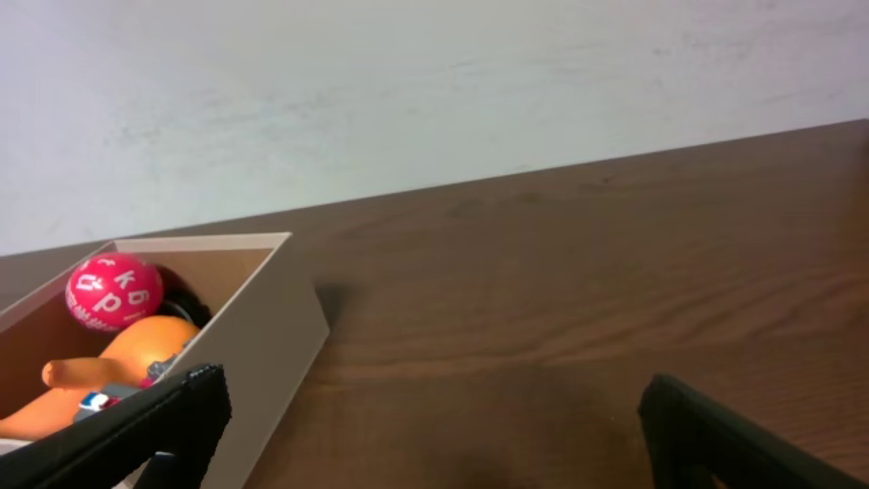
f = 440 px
Moving straight along its axis, the tool tip reaches the level of the red ball after 8.7 inches.
The TCP must translate sideways to align with the orange toy, by 8.1 inches left.
The lateral correction needed for the red ball is to the left.
Along where the gripper points, the separation between its tips and the orange toy is 7.5 inches.
